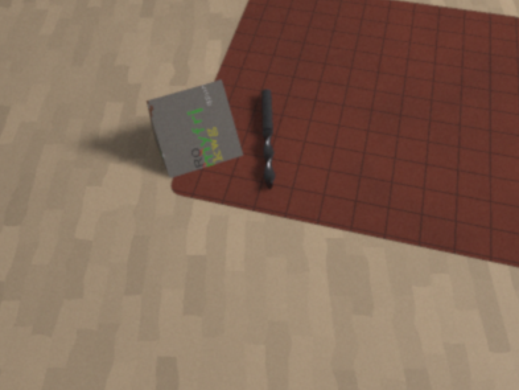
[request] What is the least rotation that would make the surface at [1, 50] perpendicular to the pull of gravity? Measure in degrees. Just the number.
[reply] 0
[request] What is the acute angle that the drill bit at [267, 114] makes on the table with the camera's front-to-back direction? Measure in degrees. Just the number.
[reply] 2
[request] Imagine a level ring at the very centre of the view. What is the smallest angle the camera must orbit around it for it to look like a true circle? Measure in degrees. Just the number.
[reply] 35
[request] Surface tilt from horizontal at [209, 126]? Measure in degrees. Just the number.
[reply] 44
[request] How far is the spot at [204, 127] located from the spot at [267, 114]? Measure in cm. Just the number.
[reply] 6
